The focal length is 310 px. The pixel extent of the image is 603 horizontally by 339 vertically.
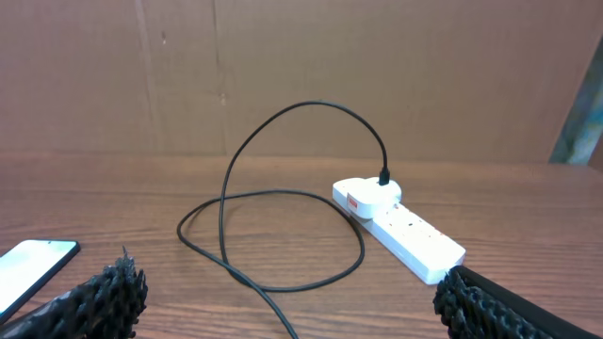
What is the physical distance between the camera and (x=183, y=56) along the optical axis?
564 millimetres

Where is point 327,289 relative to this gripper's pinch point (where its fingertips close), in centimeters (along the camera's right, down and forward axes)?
(3.0, 9.2, 22.4)

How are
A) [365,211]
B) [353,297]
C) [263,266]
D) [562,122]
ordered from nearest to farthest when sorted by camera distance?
1. [353,297]
2. [263,266]
3. [365,211]
4. [562,122]

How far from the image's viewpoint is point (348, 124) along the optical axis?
60.3 centimetres

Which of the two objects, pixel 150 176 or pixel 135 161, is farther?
pixel 135 161

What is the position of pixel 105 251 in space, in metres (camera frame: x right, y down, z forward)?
(-0.236, 0.102, 0.370)

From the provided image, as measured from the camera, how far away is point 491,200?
48.0 centimetres

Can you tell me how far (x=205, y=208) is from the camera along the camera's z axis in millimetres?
458

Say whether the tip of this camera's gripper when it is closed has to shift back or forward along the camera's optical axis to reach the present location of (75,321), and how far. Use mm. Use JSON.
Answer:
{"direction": "back", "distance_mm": 29}

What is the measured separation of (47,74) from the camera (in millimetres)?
591

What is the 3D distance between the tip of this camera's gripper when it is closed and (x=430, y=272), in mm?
274

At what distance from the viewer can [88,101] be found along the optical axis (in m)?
0.609

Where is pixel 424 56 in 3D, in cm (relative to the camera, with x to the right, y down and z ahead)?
(22.4, -20.0, 54.2)

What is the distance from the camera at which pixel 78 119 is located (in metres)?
0.626

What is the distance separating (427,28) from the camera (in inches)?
20.61

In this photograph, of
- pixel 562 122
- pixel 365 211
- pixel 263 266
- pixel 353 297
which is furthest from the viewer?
pixel 562 122

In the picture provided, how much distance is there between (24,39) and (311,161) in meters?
0.585

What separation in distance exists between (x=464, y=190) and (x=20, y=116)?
0.877 metres

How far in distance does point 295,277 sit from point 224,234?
0.118m

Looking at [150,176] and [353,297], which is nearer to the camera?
[353,297]

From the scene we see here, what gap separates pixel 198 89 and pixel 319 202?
32.7 cm

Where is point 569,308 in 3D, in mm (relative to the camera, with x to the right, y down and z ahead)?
(266, 138, 298)

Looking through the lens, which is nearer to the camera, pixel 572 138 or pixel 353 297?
pixel 353 297

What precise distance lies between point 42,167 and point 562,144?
39.85 inches

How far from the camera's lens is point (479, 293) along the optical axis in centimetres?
7.9

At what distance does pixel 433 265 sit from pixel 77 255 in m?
0.410

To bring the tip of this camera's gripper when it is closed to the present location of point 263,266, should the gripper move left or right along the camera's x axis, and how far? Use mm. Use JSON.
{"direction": "left", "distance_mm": 40}
